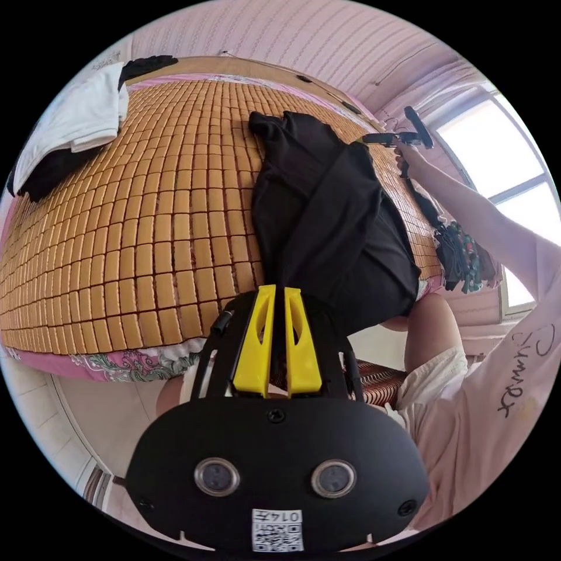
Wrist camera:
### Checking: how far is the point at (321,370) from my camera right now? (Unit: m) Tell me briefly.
Seen from the camera, the point at (321,370) lies at a depth of 0.066 metres.

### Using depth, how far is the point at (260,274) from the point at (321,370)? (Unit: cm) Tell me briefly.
Straight-line distance, the point at (260,274) to the point at (321,370): 17.4 centimetres.

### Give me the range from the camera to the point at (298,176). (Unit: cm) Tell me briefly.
Looking through the camera, the point at (298,176) is about 28.1 centimetres away.

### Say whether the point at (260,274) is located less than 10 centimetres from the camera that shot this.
nope

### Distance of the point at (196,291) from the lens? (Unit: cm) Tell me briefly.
The depth of the point at (196,291) is 18.6 centimetres.

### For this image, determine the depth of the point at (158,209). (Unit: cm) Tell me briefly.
Along the camera's viewing axis, the point at (158,209) is 17.7 centimetres out.

